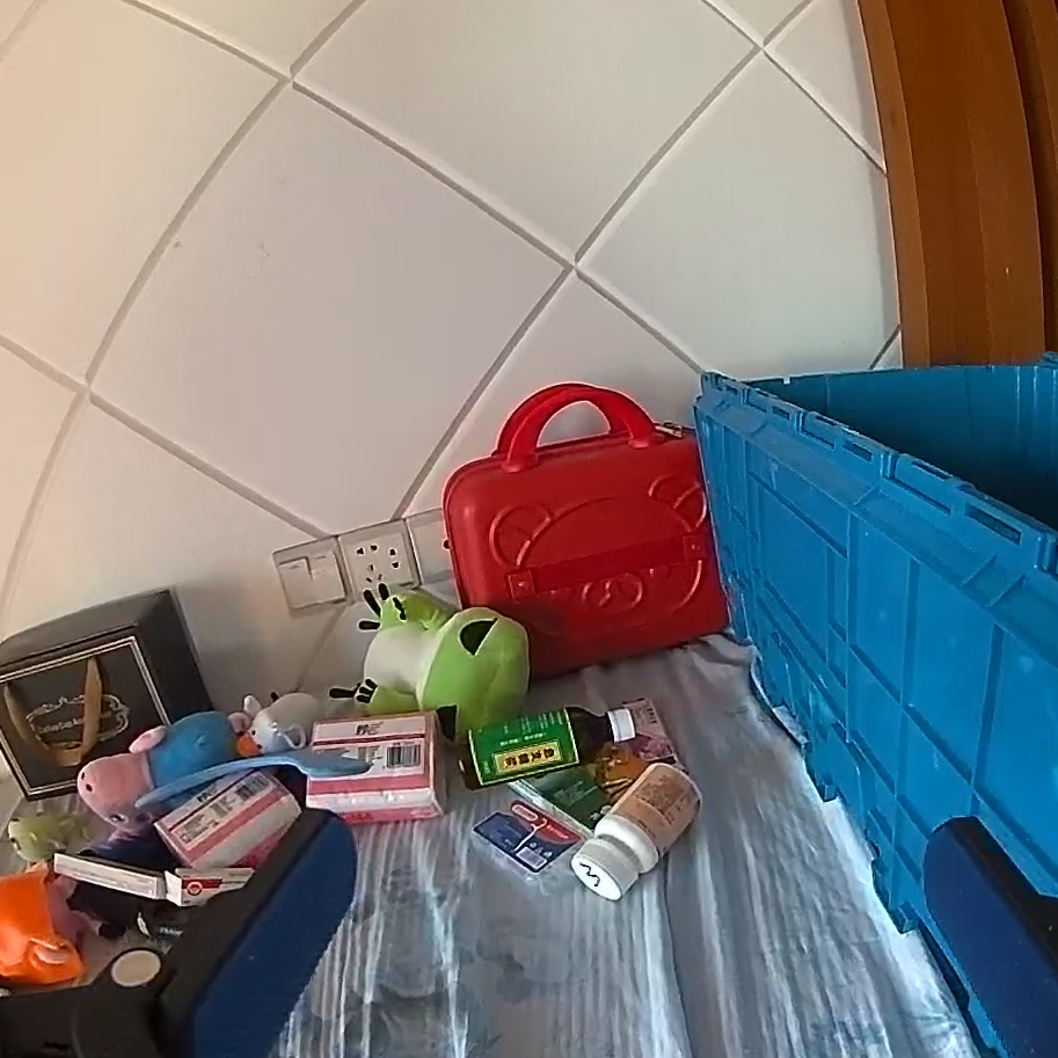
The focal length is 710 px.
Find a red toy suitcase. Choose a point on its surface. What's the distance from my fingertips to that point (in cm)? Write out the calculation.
Where the fingertips would meet: at (632, 802), depth: about 13.1 cm
Red toy suitcase: at (588, 540), depth: about 70.4 cm
Forward = object depth - fingertip depth = 70.4 - 13.1 = 57.3 cm
Right of the fingertips: about -4.5 cm
Down from the fingertips: about -11.0 cm
Distance = sqrt(forward^2 + right^2 + down^2) = sqrt(57.3^2 + (-4.5)^2 + (-11.0)^2) = 58.5 cm
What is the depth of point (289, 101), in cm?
56.7
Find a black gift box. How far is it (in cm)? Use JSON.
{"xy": [124, 655], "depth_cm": 61.0}
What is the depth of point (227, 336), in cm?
64.9
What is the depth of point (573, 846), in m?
0.494
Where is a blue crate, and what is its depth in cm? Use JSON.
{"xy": [948, 551], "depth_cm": 24.4}
